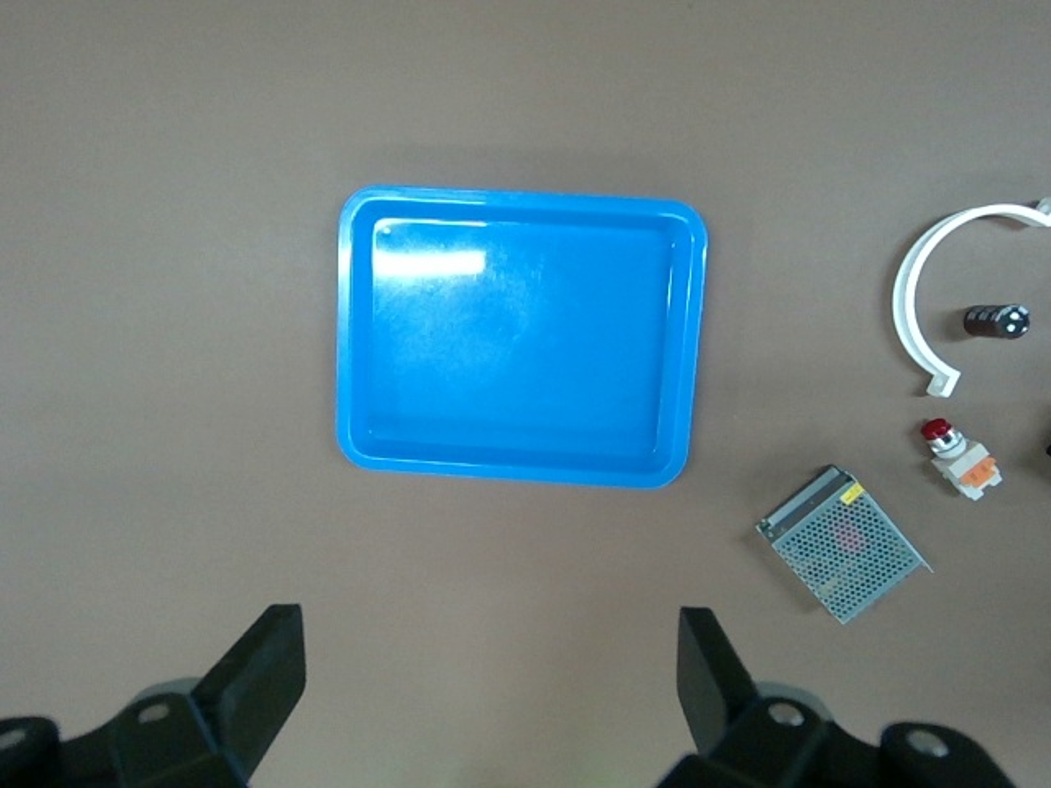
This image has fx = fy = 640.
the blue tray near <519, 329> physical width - 33 centimeters.
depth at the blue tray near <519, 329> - 61 centimeters.
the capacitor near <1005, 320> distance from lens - 55 centimeters.
